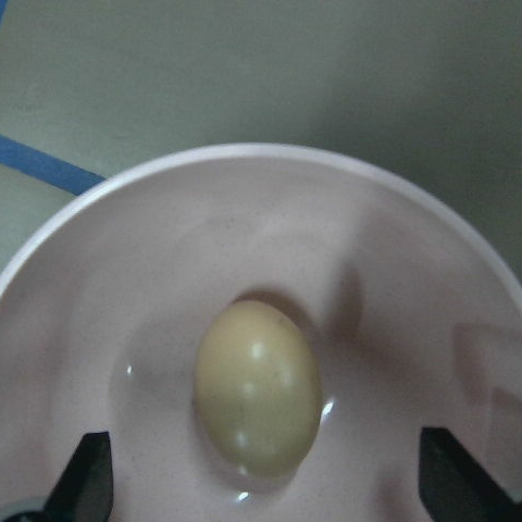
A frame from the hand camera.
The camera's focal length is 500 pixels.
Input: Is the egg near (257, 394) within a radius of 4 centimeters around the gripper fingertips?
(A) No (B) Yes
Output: B
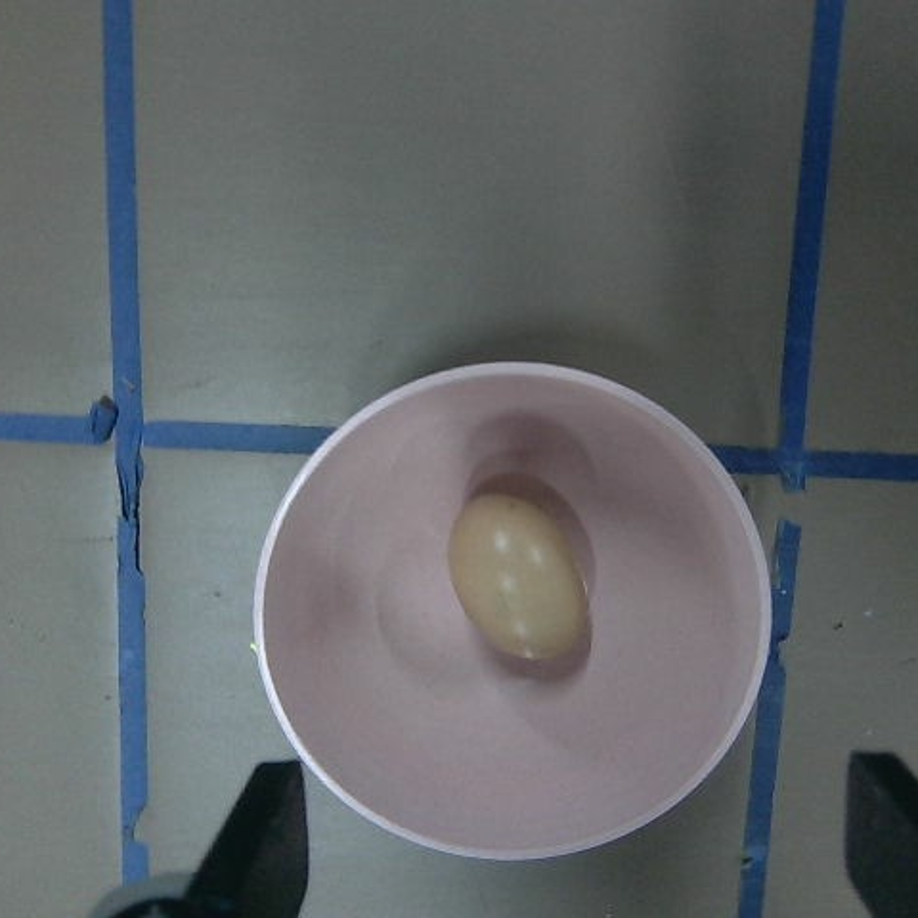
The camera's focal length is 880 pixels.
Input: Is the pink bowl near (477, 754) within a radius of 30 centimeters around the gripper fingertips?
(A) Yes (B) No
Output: A
